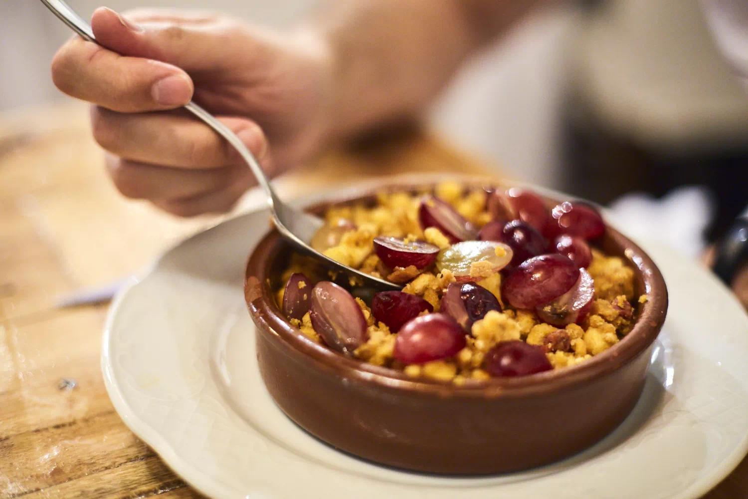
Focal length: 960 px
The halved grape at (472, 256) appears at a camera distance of 34.7 centimeters.
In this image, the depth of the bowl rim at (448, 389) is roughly 29.0 centimeters.
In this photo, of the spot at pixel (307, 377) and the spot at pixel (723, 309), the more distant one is the spot at pixel (723, 309).
